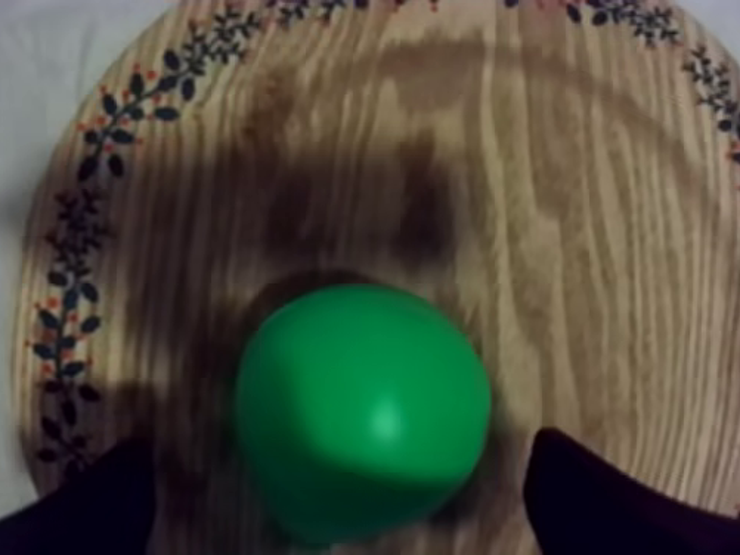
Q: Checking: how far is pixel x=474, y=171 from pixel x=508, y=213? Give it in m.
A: 0.018 m
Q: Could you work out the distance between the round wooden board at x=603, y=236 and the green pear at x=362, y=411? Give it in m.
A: 0.114 m
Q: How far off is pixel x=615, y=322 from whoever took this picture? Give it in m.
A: 0.194 m
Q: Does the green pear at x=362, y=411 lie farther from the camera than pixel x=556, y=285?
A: no
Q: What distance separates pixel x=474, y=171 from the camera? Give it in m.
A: 0.191 m
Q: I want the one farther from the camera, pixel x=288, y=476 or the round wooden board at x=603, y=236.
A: the round wooden board at x=603, y=236
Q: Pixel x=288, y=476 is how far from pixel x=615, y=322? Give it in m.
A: 0.127 m
